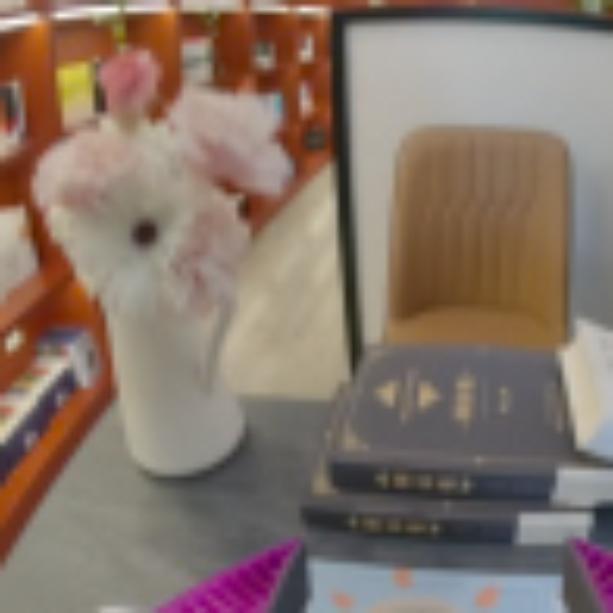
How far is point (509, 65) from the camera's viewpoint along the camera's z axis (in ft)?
3.815

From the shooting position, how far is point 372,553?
40.1 cm

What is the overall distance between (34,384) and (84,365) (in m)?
0.225

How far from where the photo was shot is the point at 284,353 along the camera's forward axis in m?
2.400

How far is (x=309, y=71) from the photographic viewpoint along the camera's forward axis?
4187 mm

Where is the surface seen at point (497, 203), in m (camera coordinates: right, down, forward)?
(0.421, -0.238, 1.166)

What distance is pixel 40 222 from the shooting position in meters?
1.693

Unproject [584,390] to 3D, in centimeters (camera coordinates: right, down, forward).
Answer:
(22.2, 6.8, 39.6)

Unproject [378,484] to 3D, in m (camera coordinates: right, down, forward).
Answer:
(0.053, 0.139, 0.412)

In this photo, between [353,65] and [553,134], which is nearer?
[553,134]

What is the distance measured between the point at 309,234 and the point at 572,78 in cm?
255.4

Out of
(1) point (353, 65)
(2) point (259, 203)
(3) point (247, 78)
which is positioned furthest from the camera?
(2) point (259, 203)

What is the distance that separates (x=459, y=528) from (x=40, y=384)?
66.57 inches

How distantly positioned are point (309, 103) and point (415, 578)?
429.6 cm

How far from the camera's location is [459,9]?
1.134 meters

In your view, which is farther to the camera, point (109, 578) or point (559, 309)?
point (559, 309)

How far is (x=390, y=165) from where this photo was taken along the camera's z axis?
136.5 centimetres

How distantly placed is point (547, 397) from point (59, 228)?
42.6cm

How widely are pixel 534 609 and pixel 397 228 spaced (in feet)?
3.241

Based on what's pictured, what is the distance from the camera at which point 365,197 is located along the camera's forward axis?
1423 mm

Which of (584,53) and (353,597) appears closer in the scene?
(353,597)

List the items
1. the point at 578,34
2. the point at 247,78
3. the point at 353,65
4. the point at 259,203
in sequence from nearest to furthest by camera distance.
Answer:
the point at 578,34
the point at 353,65
the point at 247,78
the point at 259,203

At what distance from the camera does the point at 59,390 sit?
176.0 cm
